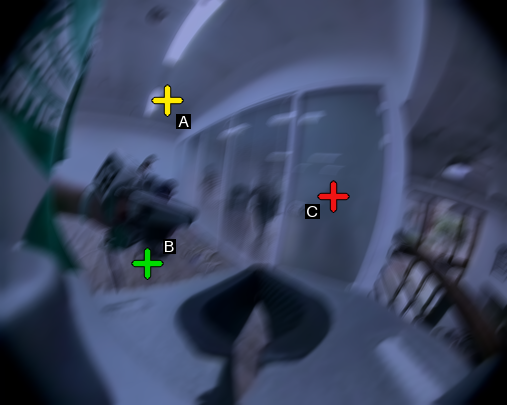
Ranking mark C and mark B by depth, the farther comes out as mark B.
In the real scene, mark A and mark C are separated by 4.81 meters, point to point.
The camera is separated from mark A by 2.78 meters.
